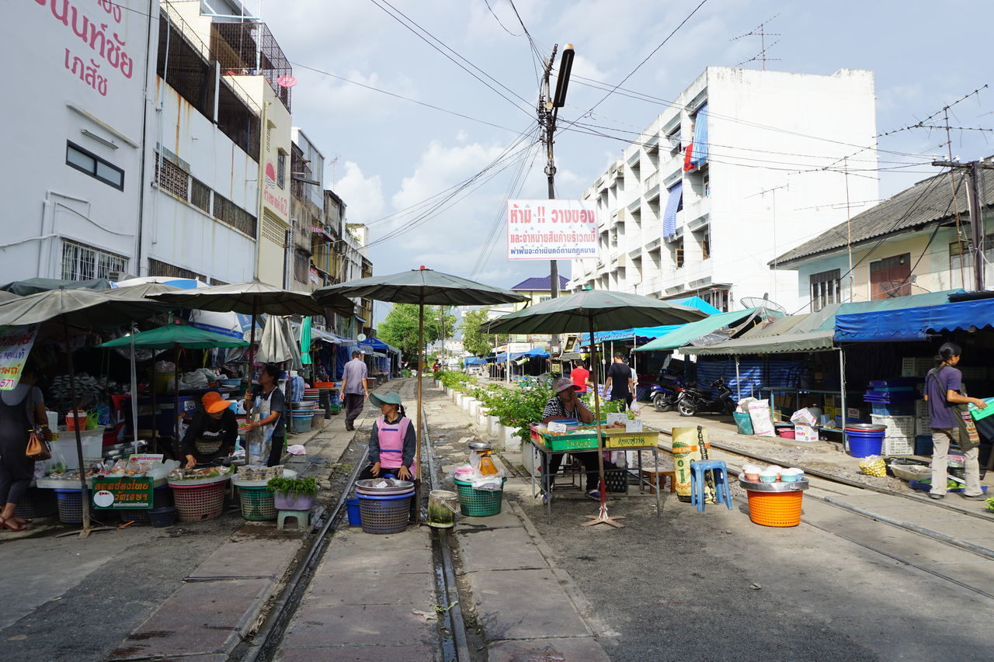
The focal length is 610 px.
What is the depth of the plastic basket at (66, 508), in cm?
629.3
